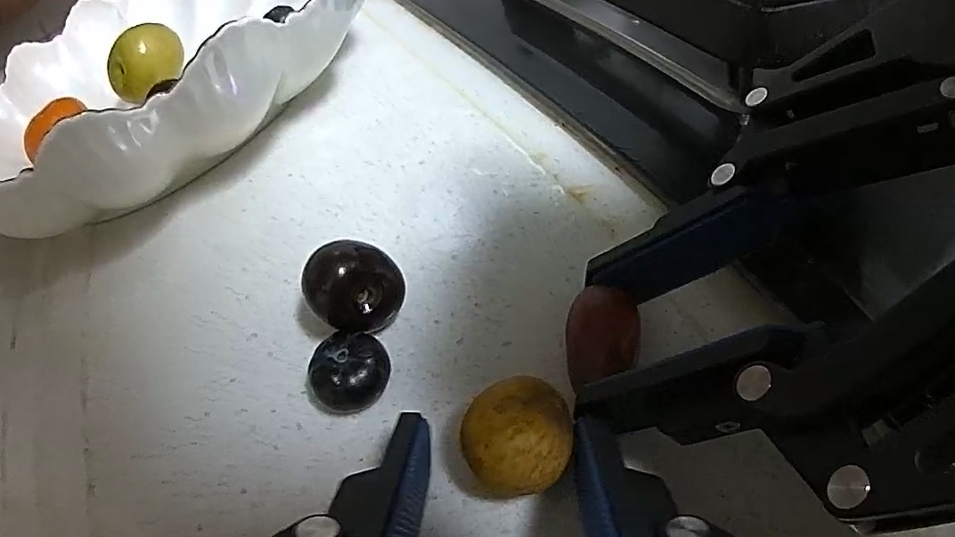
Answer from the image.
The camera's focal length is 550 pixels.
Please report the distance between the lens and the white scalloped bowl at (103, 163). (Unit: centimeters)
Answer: 15.1 cm
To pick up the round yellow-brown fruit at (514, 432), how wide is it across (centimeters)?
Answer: 2.4 cm
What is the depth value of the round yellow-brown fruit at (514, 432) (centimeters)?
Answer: 10.8 cm
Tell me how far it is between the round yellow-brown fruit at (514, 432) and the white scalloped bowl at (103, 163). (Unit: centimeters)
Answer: 16.4 cm
